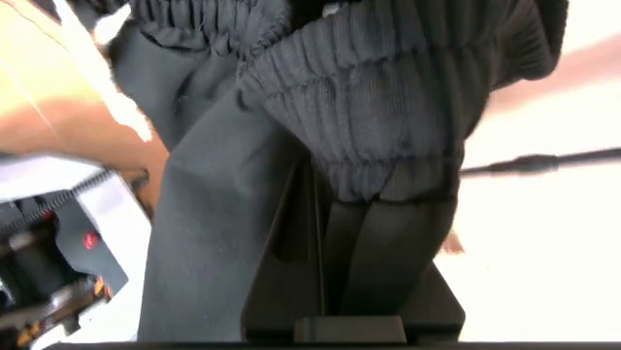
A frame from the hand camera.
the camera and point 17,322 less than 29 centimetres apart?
Nope.
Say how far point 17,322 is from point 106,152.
approx 48.3 centimetres
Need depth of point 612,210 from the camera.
About 58.9 centimetres.
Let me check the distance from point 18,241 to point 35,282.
Somewhere around 9.7 centimetres.
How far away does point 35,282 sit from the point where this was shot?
Depth: 67.8 centimetres.
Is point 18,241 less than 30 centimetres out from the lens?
Nope.
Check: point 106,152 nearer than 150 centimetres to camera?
Yep.
